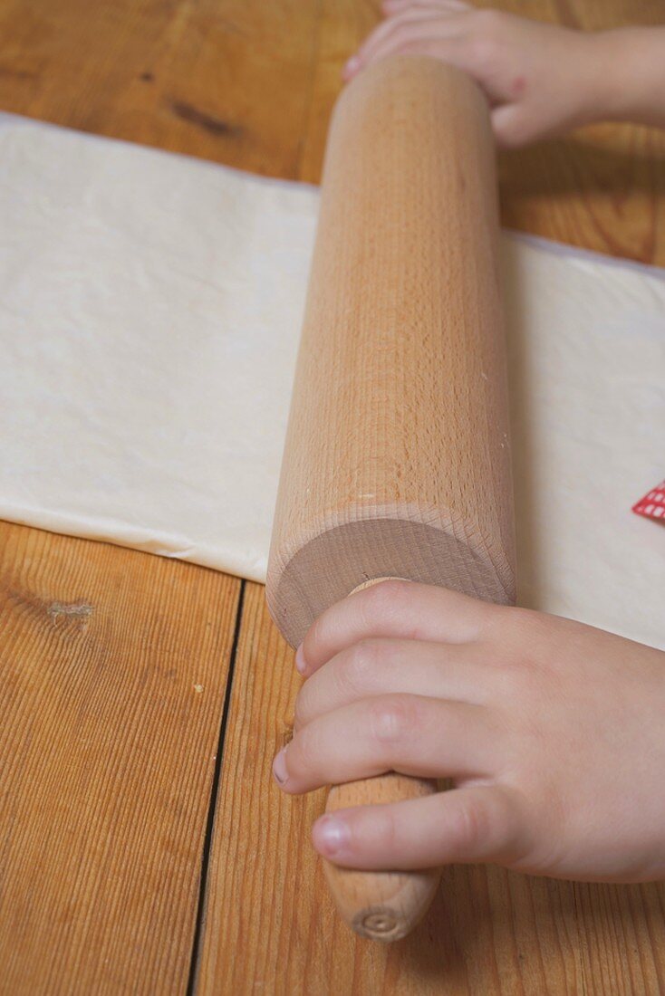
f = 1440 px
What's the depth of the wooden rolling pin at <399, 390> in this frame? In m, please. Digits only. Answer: 0.396
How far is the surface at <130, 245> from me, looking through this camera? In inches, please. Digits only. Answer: 21.2
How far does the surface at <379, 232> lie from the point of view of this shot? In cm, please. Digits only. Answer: 46.3
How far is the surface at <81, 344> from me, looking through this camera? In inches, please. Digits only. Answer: 19.4
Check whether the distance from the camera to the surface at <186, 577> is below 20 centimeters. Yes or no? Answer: no
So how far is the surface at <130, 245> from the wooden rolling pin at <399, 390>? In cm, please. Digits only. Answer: 18.3
